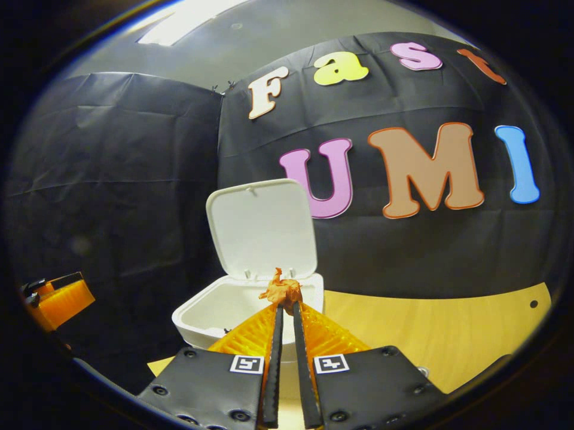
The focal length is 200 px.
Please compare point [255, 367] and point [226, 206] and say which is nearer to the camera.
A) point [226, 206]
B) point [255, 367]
B

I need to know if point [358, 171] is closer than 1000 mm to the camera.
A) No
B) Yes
B

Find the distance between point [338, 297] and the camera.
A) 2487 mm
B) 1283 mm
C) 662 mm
C

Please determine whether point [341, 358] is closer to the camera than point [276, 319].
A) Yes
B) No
A

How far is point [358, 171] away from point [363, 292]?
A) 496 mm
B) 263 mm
A

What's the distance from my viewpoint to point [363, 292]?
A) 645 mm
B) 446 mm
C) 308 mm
A

